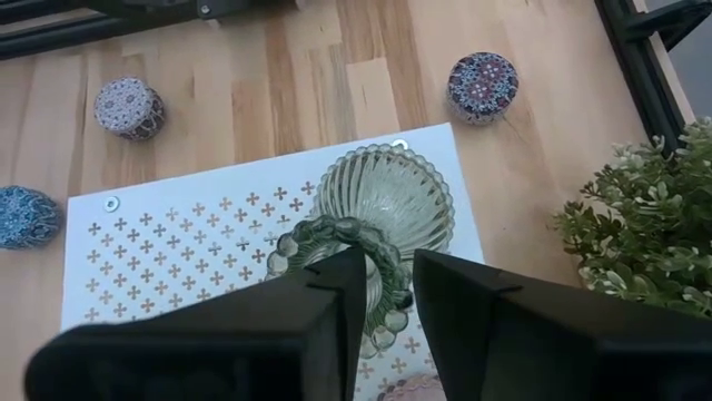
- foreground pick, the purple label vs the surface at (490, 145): not visible
